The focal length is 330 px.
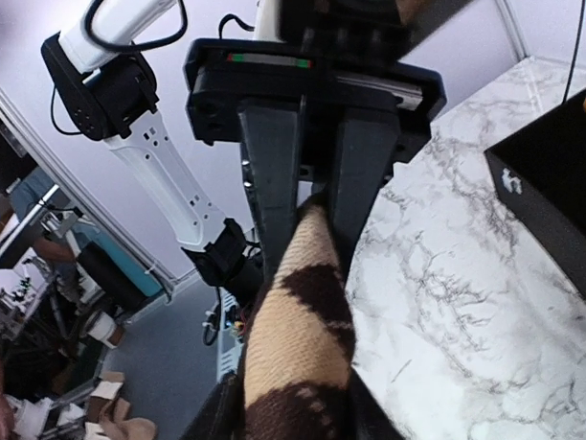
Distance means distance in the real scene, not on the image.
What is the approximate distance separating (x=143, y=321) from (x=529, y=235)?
789 millimetres

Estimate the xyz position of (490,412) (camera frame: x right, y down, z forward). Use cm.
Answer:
(16.7, 16.1, 21.1)

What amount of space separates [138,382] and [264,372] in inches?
24.26

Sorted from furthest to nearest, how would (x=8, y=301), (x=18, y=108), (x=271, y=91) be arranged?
(x=8, y=301) > (x=18, y=108) > (x=271, y=91)

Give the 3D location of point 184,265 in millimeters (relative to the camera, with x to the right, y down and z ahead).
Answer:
(-259, 108, 755)

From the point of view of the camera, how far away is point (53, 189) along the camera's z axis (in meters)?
0.719

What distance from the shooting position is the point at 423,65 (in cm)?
61.4

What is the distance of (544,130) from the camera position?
0.309 m

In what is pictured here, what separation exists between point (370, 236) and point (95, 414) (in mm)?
594

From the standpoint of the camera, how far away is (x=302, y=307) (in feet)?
0.276

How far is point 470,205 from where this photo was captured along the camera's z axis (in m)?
0.397

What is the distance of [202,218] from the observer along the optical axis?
41.8cm

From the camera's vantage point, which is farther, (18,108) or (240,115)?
(18,108)

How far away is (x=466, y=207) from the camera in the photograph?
1.309 ft

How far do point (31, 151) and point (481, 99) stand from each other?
0.958 meters

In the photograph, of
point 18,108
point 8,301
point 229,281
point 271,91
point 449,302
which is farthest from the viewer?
point 8,301

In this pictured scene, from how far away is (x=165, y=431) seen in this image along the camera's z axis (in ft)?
1.323

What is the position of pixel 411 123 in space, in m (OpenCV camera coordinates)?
(0.051, -0.042, 0.133)

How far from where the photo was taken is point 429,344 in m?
0.299

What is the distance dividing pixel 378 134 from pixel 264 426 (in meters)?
0.095

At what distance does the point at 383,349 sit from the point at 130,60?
41.8 cm

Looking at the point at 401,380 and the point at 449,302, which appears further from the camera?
the point at 449,302
